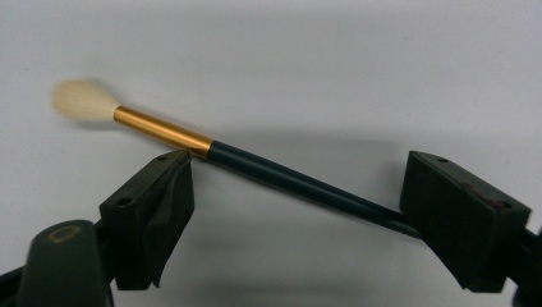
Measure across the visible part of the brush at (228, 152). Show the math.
Physical size ~ 12.4 cm
Opposite edges: (54, 91), (369, 201)
Apparent size = sqrt((369 - 54)**2 + (201 - 91)**2) = 334 px
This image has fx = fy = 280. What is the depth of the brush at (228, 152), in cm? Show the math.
Distance = focal length * physical size / apparent size = 280 * 12.4 / 334 = 10.4 cm
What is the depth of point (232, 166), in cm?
10.0
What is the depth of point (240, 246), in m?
0.102
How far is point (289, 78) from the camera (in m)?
0.104
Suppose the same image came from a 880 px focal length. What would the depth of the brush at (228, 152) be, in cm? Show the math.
Distance = focal length * physical size / apparent size = 880 * 12.4 / 334 = 32.7 cm
